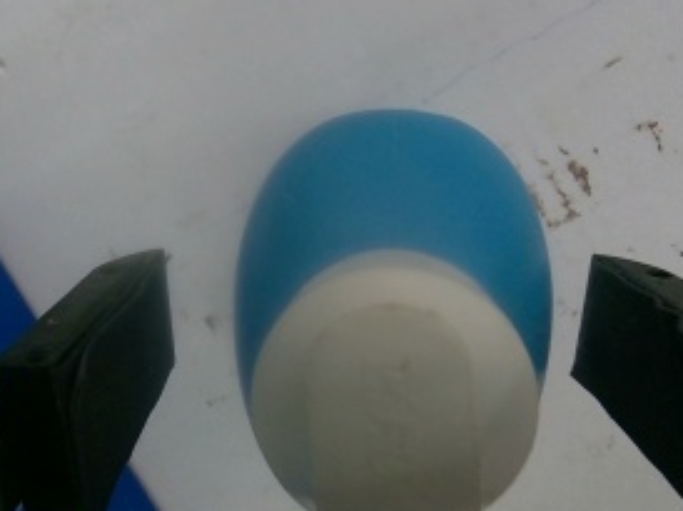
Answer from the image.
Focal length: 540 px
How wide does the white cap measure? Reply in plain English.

roughly 3.1 centimeters

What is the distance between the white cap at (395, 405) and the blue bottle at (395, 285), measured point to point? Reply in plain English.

It comes to 1.3 centimeters.

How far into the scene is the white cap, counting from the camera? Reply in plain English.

Its depth is about 5.7 centimeters.

